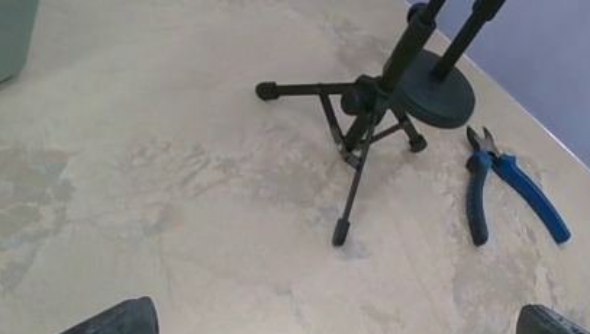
> Which is farther from the spot the photo was taken from, the point at 202,153 or the point at 406,127?
(A) the point at 406,127
(B) the point at 202,153
A
> Please give distance of the point at 406,127 from the point at 509,276.
(A) 0.282 metres
(B) 0.172 metres
B
> What's nearer the camera in this picture, the point at 276,44 or the point at 63,48?
(A) the point at 63,48
(B) the point at 276,44
A
> Which one's nearer, the point at 509,276 or the point at 99,302?
(A) the point at 99,302
(B) the point at 509,276
A
> What's the 3D distance the point at 99,302 to the point at 276,44?
(A) 0.331 metres
(B) 0.577 metres
A
> the depth at the point at 22,21?
(A) 0.937 metres
(B) 0.458 metres
B
> Give the 3D distance separating the point at 63,48 and the point at 22,21.
(A) 0.013 metres
(B) 0.085 metres
(C) 0.045 metres
(D) 0.024 metres
B
